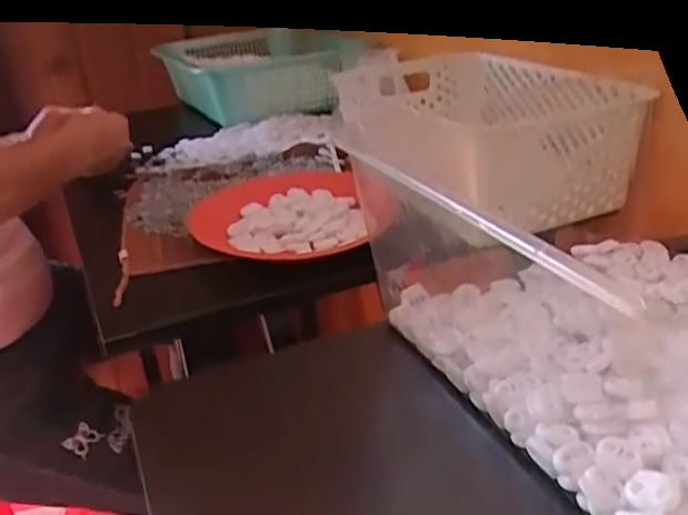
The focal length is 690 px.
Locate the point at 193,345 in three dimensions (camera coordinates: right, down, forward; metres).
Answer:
(-0.124, 0.073, 0.571)

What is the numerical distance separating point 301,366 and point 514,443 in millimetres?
163

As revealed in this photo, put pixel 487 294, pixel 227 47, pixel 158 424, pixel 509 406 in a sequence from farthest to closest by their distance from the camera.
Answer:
pixel 227 47 > pixel 487 294 > pixel 158 424 > pixel 509 406

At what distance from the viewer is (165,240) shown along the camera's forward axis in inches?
26.95

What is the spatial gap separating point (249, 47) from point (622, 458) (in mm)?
1223

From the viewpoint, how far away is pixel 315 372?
0.49m

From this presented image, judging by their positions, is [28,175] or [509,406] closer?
[509,406]

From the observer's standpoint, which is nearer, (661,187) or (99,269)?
(661,187)

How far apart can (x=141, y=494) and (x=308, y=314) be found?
377 millimetres

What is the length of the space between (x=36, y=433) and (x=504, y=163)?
1.927ft

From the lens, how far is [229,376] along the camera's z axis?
465mm

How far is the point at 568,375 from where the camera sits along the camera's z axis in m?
0.40

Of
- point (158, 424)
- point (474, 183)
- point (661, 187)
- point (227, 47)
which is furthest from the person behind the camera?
point (227, 47)

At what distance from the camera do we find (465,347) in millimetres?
440

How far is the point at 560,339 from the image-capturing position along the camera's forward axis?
419 mm

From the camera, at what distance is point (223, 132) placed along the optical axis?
1.06m

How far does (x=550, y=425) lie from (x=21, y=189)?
1.778 ft

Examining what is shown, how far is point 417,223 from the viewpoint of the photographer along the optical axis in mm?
636

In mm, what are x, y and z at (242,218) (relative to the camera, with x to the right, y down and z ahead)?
(-100, -39, 683)

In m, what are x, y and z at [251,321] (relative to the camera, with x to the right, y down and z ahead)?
(-0.077, 0.053, 0.575)

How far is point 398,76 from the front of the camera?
0.86m

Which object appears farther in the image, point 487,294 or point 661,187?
point 661,187

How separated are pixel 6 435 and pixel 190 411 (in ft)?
1.37
